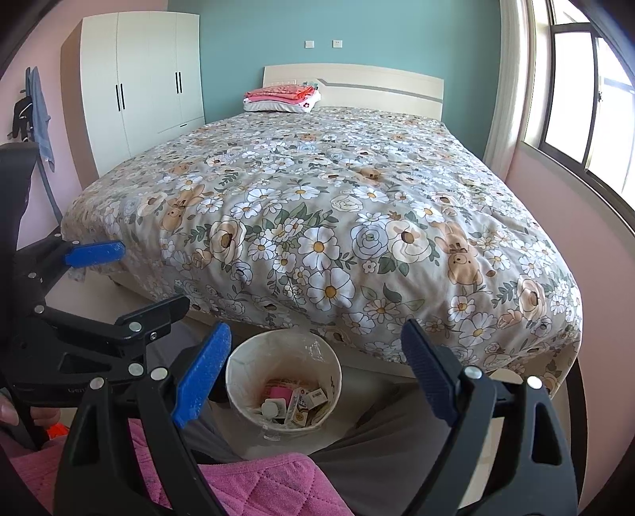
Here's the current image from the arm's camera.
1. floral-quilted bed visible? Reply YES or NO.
YES.
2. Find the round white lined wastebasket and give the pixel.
237,376
